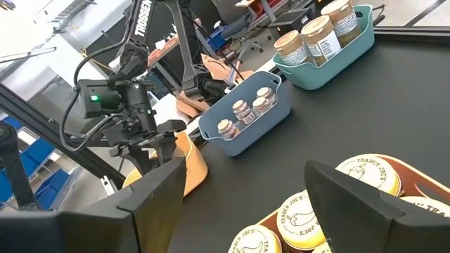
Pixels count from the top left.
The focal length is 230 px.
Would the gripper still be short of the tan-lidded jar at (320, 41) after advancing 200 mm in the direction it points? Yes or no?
Yes
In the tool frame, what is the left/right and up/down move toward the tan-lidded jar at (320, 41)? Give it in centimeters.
Right 18.1 cm, then up 5.9 cm
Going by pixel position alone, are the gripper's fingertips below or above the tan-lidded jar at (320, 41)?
Below
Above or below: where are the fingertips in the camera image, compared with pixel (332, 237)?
Above
